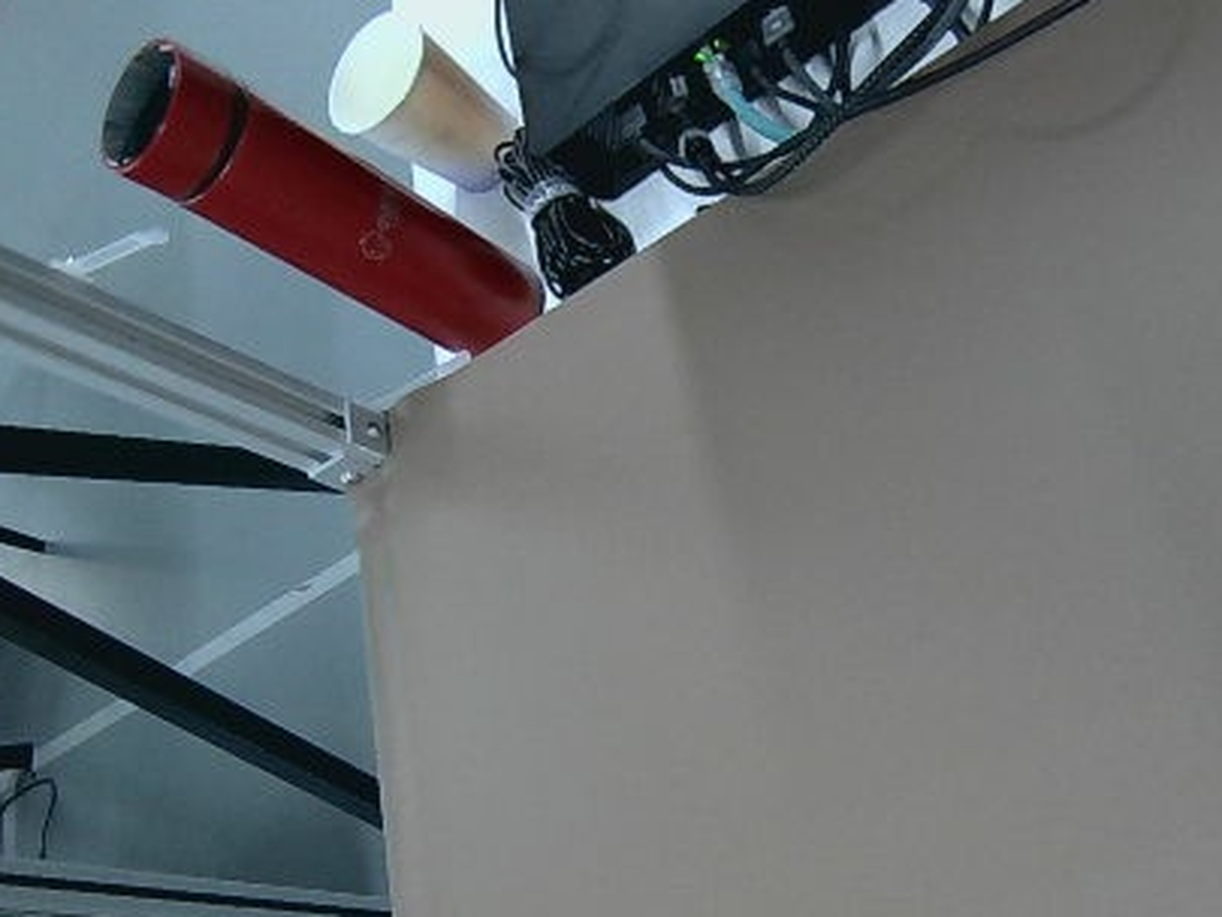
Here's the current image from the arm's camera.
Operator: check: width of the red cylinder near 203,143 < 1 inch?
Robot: nope
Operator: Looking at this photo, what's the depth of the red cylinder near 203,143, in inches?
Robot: 25.3 inches
